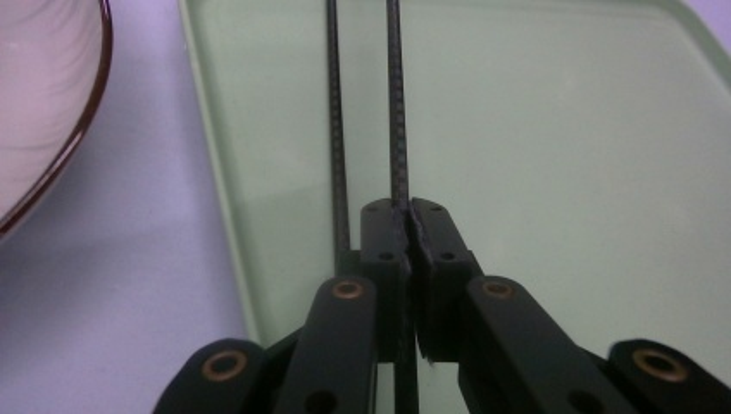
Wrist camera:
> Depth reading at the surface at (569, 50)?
22.9 centimetres.
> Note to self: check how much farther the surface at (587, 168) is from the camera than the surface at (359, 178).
4.7 centimetres.
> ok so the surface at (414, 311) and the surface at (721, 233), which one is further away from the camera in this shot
The surface at (721, 233).
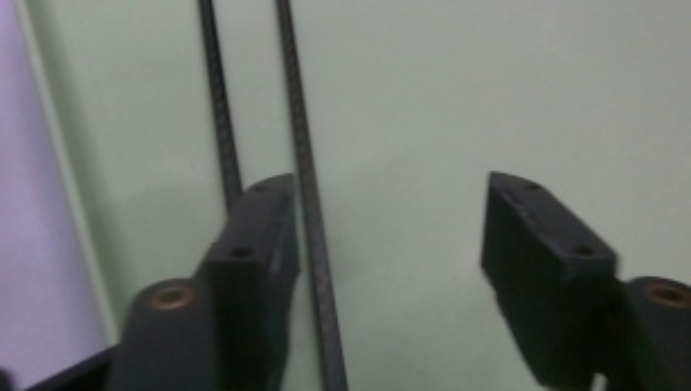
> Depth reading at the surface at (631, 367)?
6.5 centimetres.
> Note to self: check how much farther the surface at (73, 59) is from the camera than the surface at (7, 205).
2.0 centimetres.
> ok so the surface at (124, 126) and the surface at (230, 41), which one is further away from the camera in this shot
The surface at (230, 41).
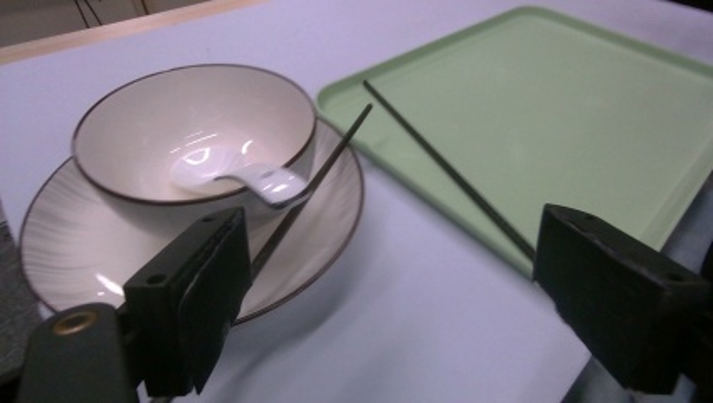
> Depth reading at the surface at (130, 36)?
39.1 centimetres.
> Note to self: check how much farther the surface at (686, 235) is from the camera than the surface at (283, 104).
4.0 centimetres.
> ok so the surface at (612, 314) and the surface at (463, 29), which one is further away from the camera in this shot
The surface at (463, 29).
